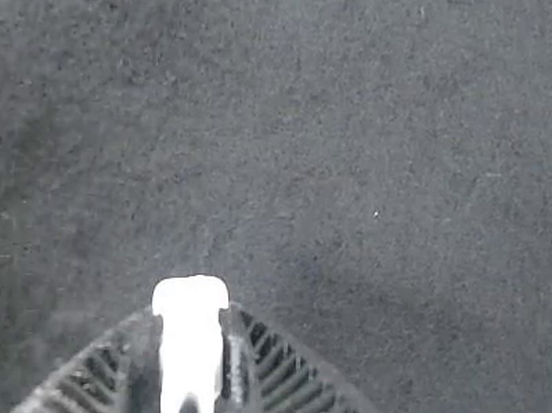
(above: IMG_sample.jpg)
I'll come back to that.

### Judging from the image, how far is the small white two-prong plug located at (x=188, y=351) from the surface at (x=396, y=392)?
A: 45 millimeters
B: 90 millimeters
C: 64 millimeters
B

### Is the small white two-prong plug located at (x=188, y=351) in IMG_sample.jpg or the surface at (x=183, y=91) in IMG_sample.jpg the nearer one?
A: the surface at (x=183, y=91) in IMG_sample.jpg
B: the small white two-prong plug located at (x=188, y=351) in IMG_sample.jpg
B

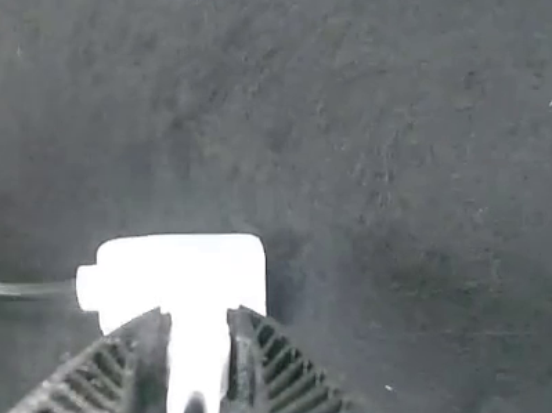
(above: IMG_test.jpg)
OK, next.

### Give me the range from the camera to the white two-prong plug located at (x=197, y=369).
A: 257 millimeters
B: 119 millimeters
B

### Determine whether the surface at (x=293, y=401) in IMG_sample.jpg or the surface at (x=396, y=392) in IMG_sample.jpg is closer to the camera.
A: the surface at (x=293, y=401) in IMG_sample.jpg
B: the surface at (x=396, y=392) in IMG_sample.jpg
A

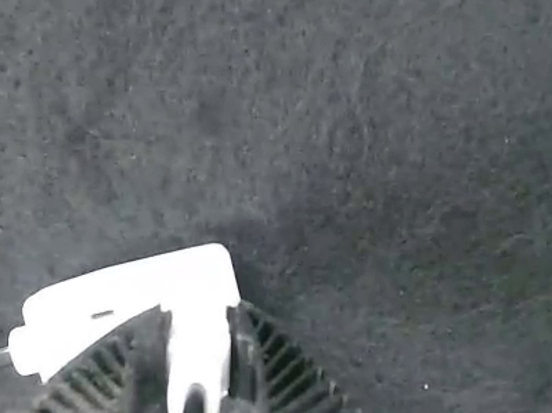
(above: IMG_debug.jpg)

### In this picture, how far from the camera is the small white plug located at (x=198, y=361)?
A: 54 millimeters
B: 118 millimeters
B

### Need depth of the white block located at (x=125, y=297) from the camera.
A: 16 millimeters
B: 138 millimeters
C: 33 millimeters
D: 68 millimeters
B

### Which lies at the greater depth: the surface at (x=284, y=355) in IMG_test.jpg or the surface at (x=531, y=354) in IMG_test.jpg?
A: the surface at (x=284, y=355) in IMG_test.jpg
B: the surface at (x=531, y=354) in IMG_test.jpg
B

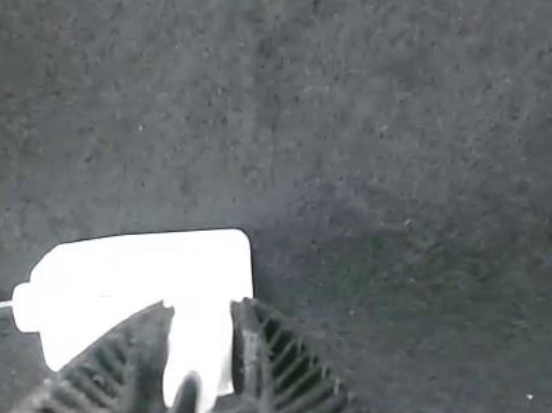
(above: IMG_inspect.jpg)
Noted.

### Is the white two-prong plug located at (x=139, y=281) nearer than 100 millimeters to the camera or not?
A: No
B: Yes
A

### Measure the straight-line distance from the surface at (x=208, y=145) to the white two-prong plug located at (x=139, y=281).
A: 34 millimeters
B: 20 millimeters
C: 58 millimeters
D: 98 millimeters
A

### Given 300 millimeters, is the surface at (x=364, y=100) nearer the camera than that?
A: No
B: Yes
B

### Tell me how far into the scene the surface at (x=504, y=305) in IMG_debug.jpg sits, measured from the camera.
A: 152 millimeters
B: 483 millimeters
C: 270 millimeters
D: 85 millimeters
A

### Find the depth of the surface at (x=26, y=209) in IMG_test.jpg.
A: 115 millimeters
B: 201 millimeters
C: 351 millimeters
B

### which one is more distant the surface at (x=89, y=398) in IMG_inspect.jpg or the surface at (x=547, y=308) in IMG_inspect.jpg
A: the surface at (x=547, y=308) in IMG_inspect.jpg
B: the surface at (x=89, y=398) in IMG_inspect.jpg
A

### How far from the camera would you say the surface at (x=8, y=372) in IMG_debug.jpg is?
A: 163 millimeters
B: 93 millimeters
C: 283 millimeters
A

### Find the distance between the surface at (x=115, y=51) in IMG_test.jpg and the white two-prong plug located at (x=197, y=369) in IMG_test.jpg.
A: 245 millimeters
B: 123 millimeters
B

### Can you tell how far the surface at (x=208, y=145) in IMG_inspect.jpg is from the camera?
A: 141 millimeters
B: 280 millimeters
A

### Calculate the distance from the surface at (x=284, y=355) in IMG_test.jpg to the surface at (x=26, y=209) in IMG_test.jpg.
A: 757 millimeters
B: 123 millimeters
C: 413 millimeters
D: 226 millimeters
B

